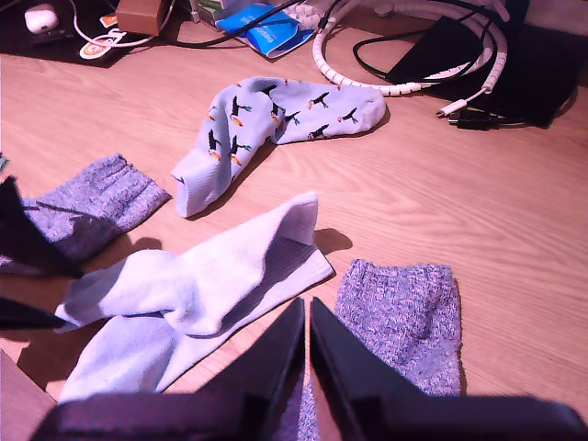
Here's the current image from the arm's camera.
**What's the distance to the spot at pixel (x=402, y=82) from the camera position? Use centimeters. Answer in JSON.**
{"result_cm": 47.3}

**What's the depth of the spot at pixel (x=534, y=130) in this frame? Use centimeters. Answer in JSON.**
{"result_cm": 41.3}

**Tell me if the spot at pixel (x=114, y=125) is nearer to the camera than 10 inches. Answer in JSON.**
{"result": false}

